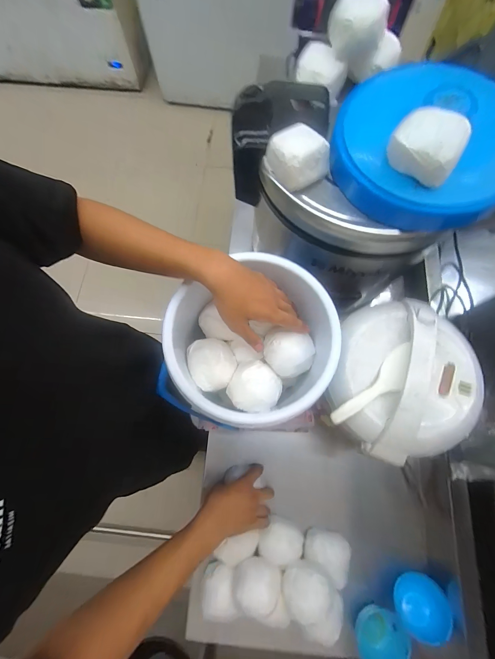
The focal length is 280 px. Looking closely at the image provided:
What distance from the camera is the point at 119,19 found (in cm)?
172.5

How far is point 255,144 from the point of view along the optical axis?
434 millimetres

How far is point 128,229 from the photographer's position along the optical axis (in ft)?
1.234

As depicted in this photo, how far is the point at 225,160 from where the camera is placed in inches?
76.22

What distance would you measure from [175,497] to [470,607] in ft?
3.684

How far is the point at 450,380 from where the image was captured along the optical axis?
44.8 centimetres

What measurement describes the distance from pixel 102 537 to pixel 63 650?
1.166 m

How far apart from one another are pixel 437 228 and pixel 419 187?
6.5cm

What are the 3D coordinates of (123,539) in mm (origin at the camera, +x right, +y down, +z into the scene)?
(-542, 912, 1230)

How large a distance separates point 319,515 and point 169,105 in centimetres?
268.4

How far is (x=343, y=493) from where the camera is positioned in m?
0.613

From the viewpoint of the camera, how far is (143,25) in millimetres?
1720

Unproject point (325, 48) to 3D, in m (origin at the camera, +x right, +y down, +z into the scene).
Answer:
(0.115, -0.421, 0.428)

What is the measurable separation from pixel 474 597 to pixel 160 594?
689 mm

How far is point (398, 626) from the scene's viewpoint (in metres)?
0.511

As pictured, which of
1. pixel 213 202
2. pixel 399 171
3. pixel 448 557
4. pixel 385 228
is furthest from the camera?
pixel 213 202

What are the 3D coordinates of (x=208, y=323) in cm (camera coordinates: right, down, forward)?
(-6.9, -1.0, 49.2)

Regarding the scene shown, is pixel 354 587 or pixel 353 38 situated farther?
pixel 354 587

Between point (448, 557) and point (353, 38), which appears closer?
point (353, 38)

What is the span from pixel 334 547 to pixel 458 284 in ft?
2.168

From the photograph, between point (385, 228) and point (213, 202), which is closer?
point (385, 228)

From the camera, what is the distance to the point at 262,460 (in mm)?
629

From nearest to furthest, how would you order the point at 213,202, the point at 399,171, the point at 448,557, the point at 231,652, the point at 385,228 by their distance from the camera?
the point at 399,171
the point at 385,228
the point at 448,557
the point at 231,652
the point at 213,202
